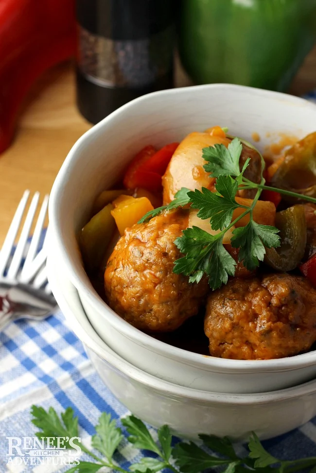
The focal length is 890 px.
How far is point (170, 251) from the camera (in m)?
0.32
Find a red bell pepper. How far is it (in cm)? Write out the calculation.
Location: (149, 167)
Edges: (127, 188), (177, 142)
Size in pixels = √((177 - 127)² + (188 - 142)²) = 68 px
Real size ≈ 2.9 cm
Depth = focal length · real size / size in pixels = 890 · 2.9 / 68 = 38.0 cm
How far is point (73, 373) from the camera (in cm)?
38.7
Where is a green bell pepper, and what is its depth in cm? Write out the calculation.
Location: (289, 239)
Edges: (280, 270), (297, 205)
Size in pixels = √((297 - 280)² + (270 - 205)²) = 67 px
Real size ≈ 2.6 cm
Depth = focal length · real size / size in pixels = 890 · 2.6 / 67 = 34.5 cm
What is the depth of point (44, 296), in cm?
41.0
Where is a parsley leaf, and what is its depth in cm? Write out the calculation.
Location: (203, 257)
Edges: (179, 236), (227, 278)
Size in pixels = √((227 - 179)² + (278 - 236)²) = 64 px
Real size ≈ 2.3 cm
Depth = focal length · real size / size in pixels = 890 · 2.3 / 64 = 32.0 cm
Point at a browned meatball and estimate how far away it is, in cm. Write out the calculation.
Location: (152, 276)
Edges: (149, 221), (155, 330)
Size in pixels = √((155 - 149)² + (330 - 221)²) = 109 px
Real size ≈ 3.9 cm
Depth = focal length · real size / size in pixels = 890 · 3.9 / 109 = 31.8 cm
